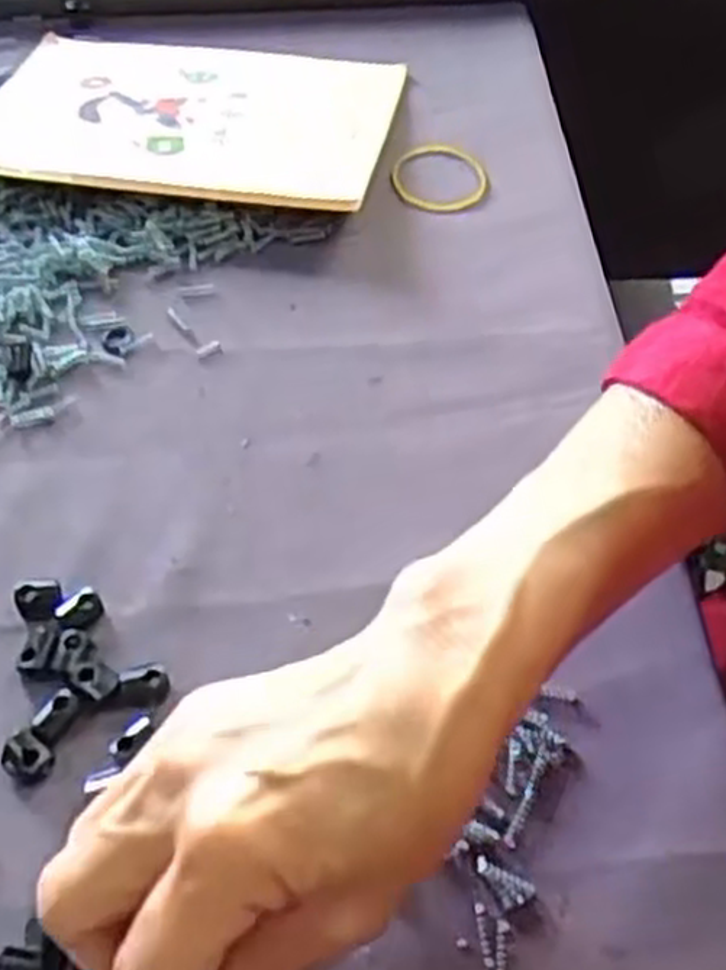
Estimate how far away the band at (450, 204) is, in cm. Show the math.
Edges: (389, 179), (490, 179)
True size ≈ 4.9 cm
Size in the image = 490 − 389 = 101 px
Focal length ≈ 1070 px
Distance from the camera = focal length × true size / size in the image = 1070 × 4.9 / 101 = 51.9 cm
